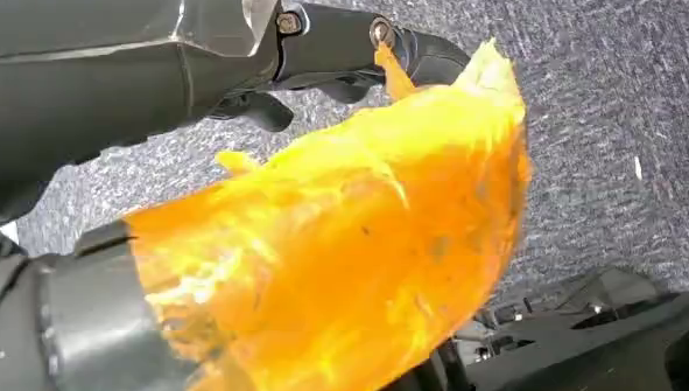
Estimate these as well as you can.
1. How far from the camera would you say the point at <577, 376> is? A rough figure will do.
128 mm
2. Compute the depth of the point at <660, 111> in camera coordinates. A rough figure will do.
535 mm
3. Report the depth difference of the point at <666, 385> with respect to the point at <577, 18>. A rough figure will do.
-438 mm
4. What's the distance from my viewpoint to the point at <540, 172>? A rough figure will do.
592 mm
